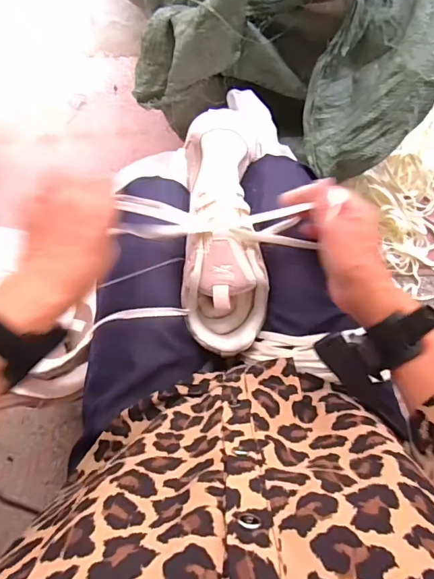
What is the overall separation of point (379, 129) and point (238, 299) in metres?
0.389

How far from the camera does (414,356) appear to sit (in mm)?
318

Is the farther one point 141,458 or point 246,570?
point 141,458

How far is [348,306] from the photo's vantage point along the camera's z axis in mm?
358

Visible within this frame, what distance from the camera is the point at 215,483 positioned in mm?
251

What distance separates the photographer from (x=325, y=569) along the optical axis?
0.179 m

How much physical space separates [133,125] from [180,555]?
0.900 metres

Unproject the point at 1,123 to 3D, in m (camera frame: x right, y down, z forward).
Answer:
(-0.476, -0.368, 0.935)

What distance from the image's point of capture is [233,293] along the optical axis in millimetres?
422

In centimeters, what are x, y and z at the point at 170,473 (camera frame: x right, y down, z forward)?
(-3.2, 12.4, 28.9)

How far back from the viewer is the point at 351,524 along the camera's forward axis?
0.656ft

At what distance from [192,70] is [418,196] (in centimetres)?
52.1

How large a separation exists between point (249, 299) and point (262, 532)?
293mm

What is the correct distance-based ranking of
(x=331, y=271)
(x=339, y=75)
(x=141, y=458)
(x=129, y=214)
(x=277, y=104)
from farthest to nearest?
(x=277, y=104) → (x=339, y=75) → (x=129, y=214) → (x=331, y=271) → (x=141, y=458)

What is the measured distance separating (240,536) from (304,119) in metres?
0.615

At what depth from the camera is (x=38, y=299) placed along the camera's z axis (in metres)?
0.303

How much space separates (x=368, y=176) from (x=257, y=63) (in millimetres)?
286

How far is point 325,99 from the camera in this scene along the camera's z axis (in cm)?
67.2

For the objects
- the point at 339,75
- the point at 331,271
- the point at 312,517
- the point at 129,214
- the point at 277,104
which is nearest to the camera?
the point at 312,517

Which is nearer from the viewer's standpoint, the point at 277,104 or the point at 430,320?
the point at 430,320

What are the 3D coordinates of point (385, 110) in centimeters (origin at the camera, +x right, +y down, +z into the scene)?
(25.6, -27.2, 64.0)

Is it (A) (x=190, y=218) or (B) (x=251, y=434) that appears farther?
(A) (x=190, y=218)

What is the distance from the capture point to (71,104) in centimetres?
93.4
